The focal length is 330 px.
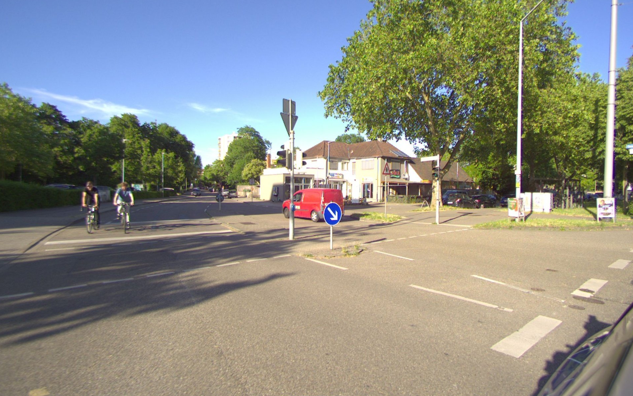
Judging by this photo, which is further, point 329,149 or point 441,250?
point 329,149

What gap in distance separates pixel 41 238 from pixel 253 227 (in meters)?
6.66

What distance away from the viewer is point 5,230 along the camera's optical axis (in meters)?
10.9

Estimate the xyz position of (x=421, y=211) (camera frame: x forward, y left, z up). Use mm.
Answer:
(23739, -7509, -944)

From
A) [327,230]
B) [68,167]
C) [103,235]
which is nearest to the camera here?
[103,235]

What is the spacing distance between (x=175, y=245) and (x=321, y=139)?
48.6 m

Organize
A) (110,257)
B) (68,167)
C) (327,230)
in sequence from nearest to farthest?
(110,257) → (327,230) → (68,167)

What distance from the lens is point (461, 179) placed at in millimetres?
53467

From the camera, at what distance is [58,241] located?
954cm

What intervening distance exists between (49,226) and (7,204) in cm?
835

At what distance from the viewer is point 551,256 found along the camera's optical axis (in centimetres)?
794

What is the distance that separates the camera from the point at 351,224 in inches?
607

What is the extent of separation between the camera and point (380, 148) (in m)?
49.4

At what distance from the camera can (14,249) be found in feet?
26.9

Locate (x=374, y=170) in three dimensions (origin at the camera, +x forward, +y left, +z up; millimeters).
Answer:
(49323, -8640, 3919)

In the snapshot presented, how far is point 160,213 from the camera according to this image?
801 inches

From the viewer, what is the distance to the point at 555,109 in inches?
842

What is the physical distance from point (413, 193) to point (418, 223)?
35.9 metres

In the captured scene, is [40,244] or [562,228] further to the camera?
[562,228]

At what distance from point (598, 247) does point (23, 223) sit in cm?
1963

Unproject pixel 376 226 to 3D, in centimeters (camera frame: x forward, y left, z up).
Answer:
(1453, -263, -122)

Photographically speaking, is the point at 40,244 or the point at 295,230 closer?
the point at 40,244

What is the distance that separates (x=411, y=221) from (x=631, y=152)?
16.2 metres
